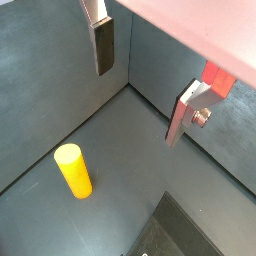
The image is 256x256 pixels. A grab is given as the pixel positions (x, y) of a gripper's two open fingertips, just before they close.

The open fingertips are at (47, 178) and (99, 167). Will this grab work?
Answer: Yes

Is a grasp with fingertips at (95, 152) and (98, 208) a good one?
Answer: No

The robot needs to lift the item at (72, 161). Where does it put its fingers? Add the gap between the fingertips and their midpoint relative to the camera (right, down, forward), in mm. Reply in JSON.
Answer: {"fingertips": [[56, 185], [89, 152]], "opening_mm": 58, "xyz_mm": [-76, 43, 231]}

